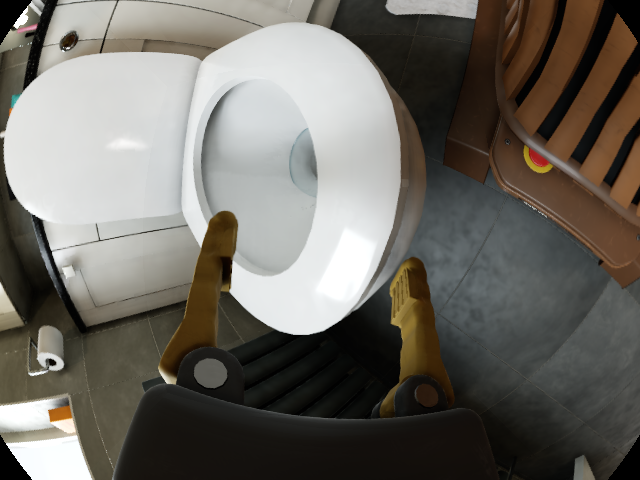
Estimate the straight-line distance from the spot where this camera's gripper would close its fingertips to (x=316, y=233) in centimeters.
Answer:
2.7

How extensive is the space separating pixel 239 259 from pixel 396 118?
0.24 m

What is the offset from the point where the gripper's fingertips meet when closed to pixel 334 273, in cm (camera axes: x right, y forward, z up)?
(1.0, 1.7, -1.4)

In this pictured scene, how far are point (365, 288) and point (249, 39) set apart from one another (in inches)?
11.59

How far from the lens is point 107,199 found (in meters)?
0.33

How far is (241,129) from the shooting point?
1.308ft

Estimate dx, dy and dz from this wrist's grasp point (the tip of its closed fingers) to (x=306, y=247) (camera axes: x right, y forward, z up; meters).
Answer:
(-0.010, 0.033, 0.003)

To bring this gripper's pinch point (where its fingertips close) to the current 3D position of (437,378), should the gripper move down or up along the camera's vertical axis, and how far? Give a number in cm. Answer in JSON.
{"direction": "down", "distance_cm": 4.1}

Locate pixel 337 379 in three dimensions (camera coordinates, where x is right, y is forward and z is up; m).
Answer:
(0.046, 0.516, -0.368)

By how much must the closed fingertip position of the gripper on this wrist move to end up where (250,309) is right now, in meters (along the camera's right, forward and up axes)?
(-0.086, 0.126, -0.077)

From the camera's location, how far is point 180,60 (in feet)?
0.92

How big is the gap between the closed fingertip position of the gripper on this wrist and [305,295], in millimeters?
58

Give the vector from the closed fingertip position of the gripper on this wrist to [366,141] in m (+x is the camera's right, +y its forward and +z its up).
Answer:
(0.026, -0.017, 0.064)

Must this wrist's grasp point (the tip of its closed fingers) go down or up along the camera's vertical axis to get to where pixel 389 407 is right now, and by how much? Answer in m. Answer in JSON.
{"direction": "down", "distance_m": 0.047}

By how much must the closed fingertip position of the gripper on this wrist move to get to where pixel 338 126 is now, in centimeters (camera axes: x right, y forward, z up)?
(1.1, -0.6, 8.0)

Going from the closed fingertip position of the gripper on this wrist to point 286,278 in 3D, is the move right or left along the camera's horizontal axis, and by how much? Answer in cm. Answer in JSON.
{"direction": "left", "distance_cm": 2.9}

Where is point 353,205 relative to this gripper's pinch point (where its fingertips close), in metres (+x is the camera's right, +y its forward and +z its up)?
(0.020, -0.003, 0.029)

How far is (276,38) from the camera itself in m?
0.15

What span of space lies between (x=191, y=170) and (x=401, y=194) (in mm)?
391

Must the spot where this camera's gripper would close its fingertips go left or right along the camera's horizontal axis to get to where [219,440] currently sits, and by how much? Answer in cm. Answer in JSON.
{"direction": "left", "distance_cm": 1.8}
